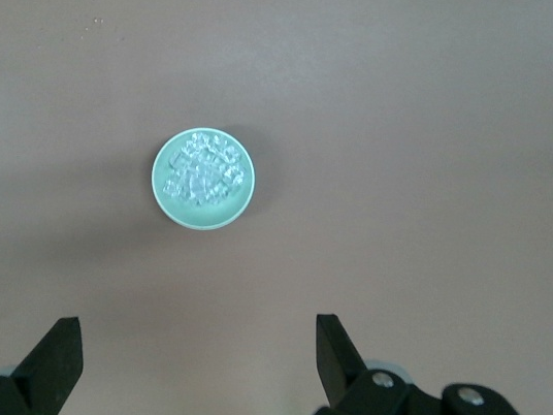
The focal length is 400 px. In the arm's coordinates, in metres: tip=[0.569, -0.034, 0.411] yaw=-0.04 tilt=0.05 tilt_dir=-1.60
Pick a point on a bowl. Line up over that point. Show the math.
Bowl: pixel (203, 221)
Where the gripper would land: (214, 174)
Gap right in the image ~ -0.015 m
Gap up in the image ~ -0.061 m
Image right, in the arm's axes = (cos(yaw), sin(yaw)) = (cos(-0.04), sin(-0.04)) = (0.999, -0.040)
Image up, in the arm's axes = (-sin(yaw), cos(yaw)) = (0.040, 0.999)
Move = gap right * image right + gap up * image up = -0.015 * (0.999, -0.040) + (-0.061) * (0.040, 0.999) = (-0.017, -0.060) m
New position = tip + move = (0.569, -0.034) + (-0.017, -0.060) = (0.552, -0.094) m
Length of the move = sqrt((-0.017)**2 + (-0.060)**2) = 0.062 m
Already lined up (within 0.02 m)? 0.062 >= 0.02, so no
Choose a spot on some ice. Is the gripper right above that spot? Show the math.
Ice: pixel (200, 169)
Where the gripper would land: (214, 174)
Gap right in the image ~ -0.018 m
Gap up in the image ~ 0.007 m
Image right, in the arm's axes = (cos(yaw), sin(yaw)) = (cos(-0.04), sin(-0.04)) = (0.999, -0.040)
Image up, in the arm's axes = (-sin(yaw), cos(yaw)) = (0.040, 0.999)
Move = gap right * image right + gap up * image up = -0.018 * (0.999, -0.040) + 0.007 * (0.040, 0.999) = (-0.018, 0.008) m
New position = tip + move = (0.569, -0.034) + (-0.018, 0.008) = (0.551, -0.026) m
Length of the move = sqrt((-0.018)**2 + 0.008**2) = 0.01970 m
Lined up (within 0.02 m)? 0.01970 < 0.02, so yes
